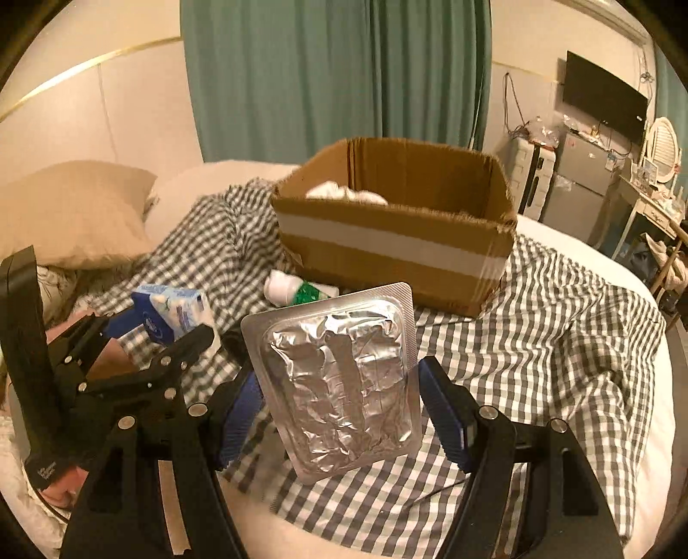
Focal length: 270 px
Could you estimate how far the silver foil blister pack at (339, 382) is from the camera?
A) 11.0 cm B) 6.4 cm C) 18.8 cm
A
Which is closer to where the photo was taken from, the green label at (309, 293) or the tissue pack at (172, 314)?
A) the tissue pack B) the green label
A
Out of the point at (153, 447) and the checked cloth at (538, 343), which one is the farther away?
A) the point at (153, 447) B) the checked cloth at (538, 343)
B
Range to the point at (311, 206)?
A) 8.9 cm B) 15.5 cm C) 47.7 cm D) 27.2 cm
D
